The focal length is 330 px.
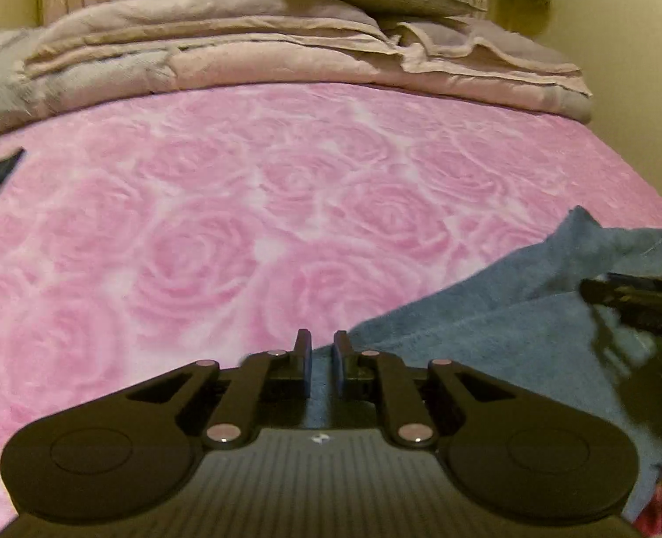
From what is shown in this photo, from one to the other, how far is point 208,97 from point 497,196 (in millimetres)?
432

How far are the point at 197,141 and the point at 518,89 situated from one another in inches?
27.99

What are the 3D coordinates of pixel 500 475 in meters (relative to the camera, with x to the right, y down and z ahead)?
(0.031, 0.037, 0.045)

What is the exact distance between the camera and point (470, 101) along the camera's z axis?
1.975 ft

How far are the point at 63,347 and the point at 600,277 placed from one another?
40.1 centimetres

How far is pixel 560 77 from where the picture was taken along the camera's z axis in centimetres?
64.1

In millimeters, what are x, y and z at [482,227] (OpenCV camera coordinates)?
(138, -36, 273)

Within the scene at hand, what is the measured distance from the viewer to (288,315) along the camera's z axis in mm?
189

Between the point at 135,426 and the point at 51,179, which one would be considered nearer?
the point at 135,426

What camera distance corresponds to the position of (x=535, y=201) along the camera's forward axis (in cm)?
32.7

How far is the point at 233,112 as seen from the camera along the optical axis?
0.40 meters

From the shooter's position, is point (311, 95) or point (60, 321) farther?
point (311, 95)

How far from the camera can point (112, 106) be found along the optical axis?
1.318 feet

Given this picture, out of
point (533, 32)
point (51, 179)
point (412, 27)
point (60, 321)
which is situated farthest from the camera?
point (533, 32)

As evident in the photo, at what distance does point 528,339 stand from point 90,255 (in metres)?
0.30

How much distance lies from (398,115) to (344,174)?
217 millimetres

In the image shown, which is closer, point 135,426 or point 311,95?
point 135,426

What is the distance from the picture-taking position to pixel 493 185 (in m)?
0.34

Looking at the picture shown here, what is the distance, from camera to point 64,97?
365 mm

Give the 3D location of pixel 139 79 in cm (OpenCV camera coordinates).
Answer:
(-31.7, -31.4, 40.7)

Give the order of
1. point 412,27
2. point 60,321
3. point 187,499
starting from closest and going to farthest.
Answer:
point 187,499 < point 60,321 < point 412,27

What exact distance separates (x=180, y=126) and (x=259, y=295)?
296 mm

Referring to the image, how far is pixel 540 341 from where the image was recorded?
16.8cm
